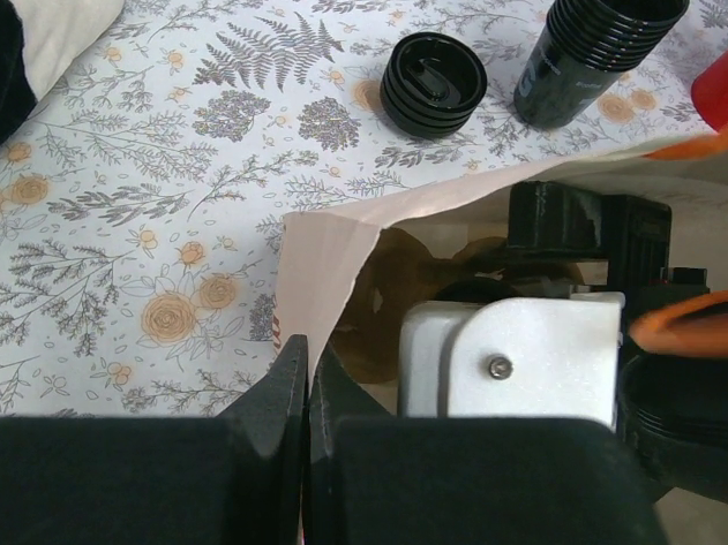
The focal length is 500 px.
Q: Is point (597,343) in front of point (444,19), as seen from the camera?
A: yes
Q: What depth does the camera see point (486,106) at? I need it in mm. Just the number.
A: 514
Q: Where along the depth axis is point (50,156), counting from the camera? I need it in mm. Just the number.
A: 392
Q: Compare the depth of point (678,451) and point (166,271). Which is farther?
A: point (166,271)
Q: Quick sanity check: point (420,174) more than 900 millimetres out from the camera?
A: no
